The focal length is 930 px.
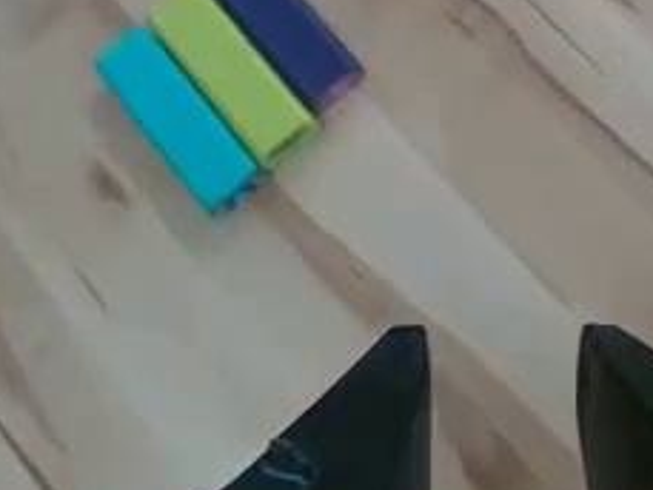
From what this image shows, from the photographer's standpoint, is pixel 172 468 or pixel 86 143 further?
pixel 86 143

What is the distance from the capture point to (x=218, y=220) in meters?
0.342

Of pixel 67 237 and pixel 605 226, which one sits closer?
pixel 605 226

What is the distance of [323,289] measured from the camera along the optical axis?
32.8cm

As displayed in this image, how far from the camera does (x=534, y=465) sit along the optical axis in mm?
299

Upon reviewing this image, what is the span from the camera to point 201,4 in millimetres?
347

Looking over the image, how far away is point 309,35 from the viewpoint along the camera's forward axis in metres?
0.335

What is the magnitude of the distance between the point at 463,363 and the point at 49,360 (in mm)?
148

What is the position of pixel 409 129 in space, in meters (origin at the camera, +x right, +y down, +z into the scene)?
(0.031, -0.042, 0.333)

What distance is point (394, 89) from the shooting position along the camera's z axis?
1.109 ft

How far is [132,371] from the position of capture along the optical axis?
1.107 ft

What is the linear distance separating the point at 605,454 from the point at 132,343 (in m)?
0.266

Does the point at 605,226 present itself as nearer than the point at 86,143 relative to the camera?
Yes

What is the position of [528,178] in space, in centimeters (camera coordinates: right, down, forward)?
(7.2, -2.4, 32.0)

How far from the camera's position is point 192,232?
344mm

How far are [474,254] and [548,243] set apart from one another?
2.6cm

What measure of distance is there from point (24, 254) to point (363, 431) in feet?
0.988

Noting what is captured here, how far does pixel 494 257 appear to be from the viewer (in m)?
0.317

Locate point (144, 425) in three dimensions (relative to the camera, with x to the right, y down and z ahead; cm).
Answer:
(-6.2, 6.2, 33.2)

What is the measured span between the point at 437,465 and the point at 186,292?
0.108 meters

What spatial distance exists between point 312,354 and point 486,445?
0.220 feet
